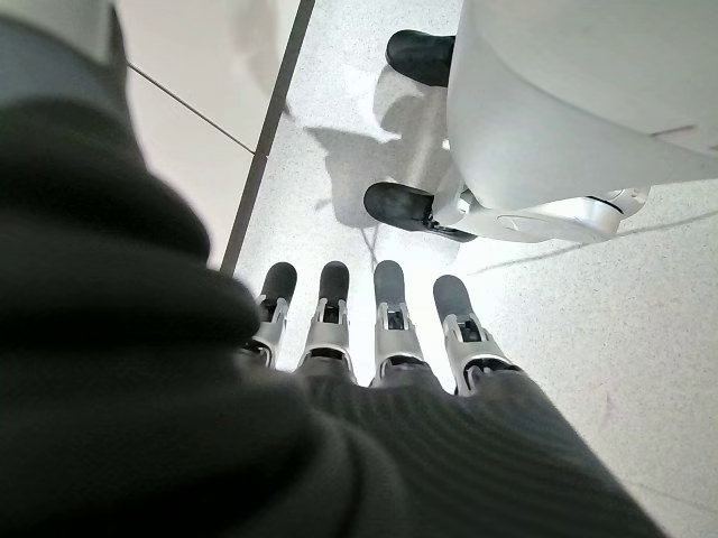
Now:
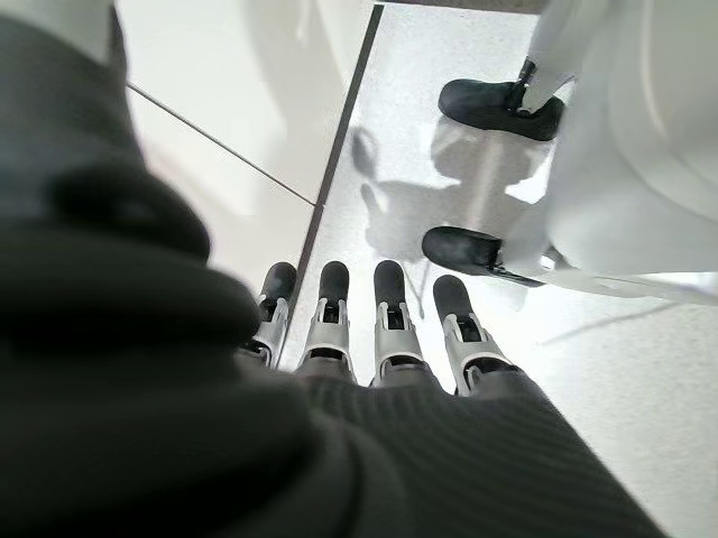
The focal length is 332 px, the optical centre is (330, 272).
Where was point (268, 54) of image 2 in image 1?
out of view
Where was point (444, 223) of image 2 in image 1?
[386, 179]
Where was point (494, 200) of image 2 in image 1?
[434, 158]
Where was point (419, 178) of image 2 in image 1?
[363, 132]
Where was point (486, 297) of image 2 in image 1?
[421, 252]
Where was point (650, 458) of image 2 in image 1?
[550, 392]
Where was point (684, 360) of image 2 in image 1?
[585, 308]
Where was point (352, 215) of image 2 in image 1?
[297, 168]
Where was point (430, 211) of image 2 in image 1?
[373, 166]
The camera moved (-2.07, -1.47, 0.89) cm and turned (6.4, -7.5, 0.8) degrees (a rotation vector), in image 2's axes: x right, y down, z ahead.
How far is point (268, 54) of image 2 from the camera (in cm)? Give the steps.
Match in image 1: out of view, so can't triangulate
Estimated depth ≈ 33.1 cm
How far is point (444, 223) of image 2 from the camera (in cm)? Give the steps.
Match in image 1: (386, 179)
Lens distortion: small
Corrected for the turn = (386, 179) rotated by (-6.4, 7.5, -0.8) degrees = (429, 215)
Parallax in x = 429 - 444 = -15 px
Pixels from centre = 429 - 330 = 99 px
Depth = (focal length × move right - pixels from centre × move ahead) / parallax = (332 × (-2.07) - 99 × 0.89) / (-15) = (-687.24 - 88.11) / (-15) = -775.35 / (-15) = 51.7 cm
